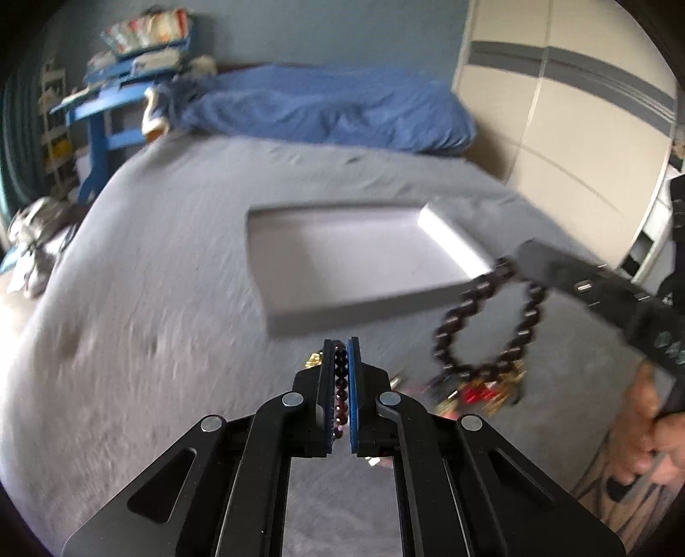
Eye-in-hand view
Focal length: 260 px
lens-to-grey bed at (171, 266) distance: 11 inches
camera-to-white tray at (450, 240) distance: 15 inches
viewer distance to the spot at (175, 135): 26 inches
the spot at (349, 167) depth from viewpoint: 25 inches
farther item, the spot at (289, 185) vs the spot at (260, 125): The spot at (260, 125)
